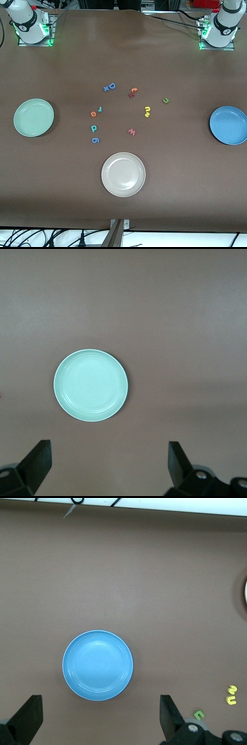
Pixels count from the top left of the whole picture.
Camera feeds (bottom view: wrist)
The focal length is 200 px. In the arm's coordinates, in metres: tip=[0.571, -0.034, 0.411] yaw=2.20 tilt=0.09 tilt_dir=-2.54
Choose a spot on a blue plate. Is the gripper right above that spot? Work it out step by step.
Blue plate: pixel (96, 665)
Where the gripper would land: (110, 646)
Offset right in the picture ~ -0.041 m
Offset up in the picture ~ -0.054 m
Picture right, in the arm's axes = (cos(yaw), sin(yaw)) = (cos(2.20), sin(2.20)) = (-0.589, 0.808)
Picture up, in the arm's axes = (-sin(yaw), cos(yaw)) = (-0.808, -0.589)
Move = offset right * picture right + offset up * picture up = -0.041 * (-0.589, 0.808) + (-0.054) * (-0.808, -0.589) = (0.068, -0.001) m
New position = tip + move = (0.571, -0.034) + (0.068, -0.001) = (0.639, -0.035) m
Distance to move = sqrt(0.068**2 + (-0.001)**2) = 0.068 m
Lined up (within 0.02 m)? 0.068 >= 0.02, so no
